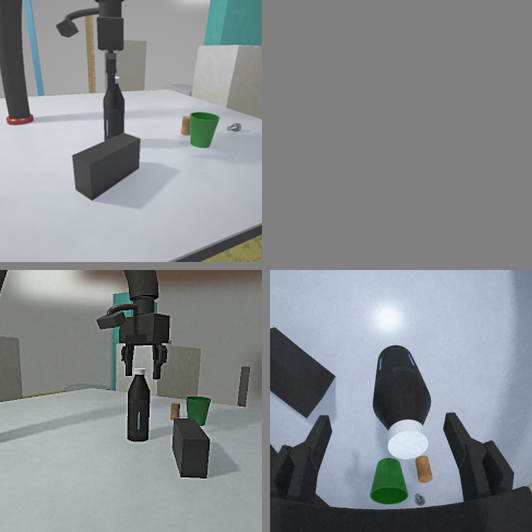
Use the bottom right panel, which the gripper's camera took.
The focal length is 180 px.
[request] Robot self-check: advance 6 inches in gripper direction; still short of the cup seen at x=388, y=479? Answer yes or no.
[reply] No
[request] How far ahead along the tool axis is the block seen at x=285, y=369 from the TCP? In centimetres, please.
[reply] 9.2 centimetres forward.
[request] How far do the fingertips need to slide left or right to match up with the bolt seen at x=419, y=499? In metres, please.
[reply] Estimate: 0.102 metres to the right.
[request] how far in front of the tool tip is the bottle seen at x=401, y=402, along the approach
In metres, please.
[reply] The bottle seen at x=401, y=402 is 0.012 metres ahead.
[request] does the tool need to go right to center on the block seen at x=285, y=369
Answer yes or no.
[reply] No
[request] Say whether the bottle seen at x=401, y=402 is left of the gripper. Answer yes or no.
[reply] No
